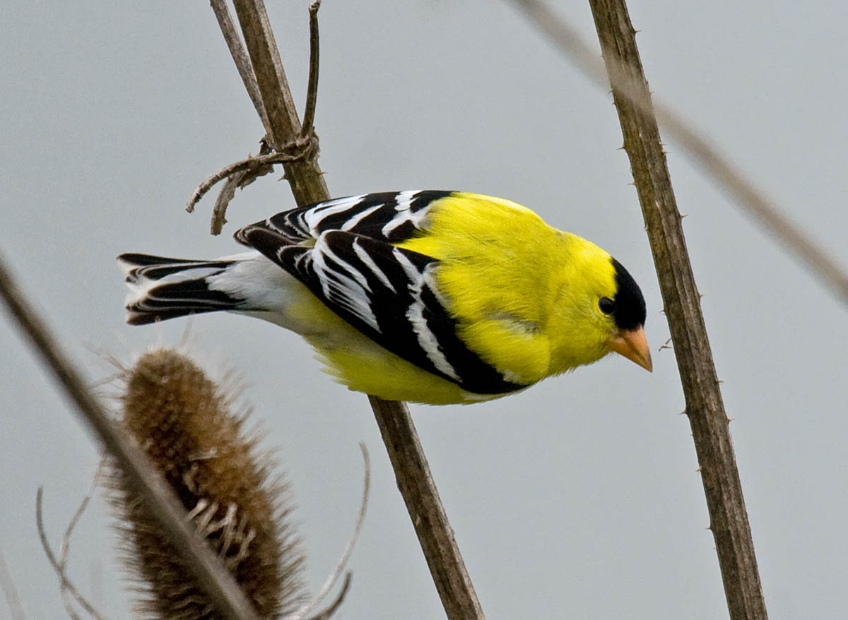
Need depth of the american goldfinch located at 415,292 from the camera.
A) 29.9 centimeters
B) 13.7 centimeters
A) 29.9 centimeters

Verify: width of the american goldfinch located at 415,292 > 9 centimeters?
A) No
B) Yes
A) No

